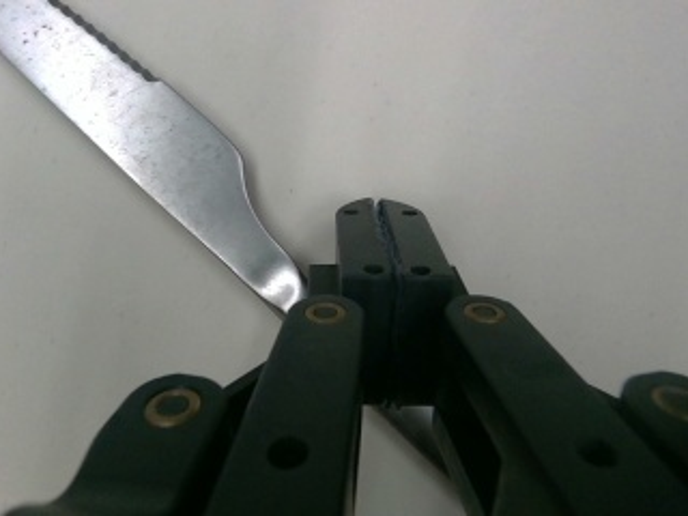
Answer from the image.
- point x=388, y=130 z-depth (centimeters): 11.0
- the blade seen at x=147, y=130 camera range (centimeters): 10.5
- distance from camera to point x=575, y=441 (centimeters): 4.9
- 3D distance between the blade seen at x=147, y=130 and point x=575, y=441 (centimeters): 10.1
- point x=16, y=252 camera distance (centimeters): 10.3
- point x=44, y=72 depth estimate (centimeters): 10.3
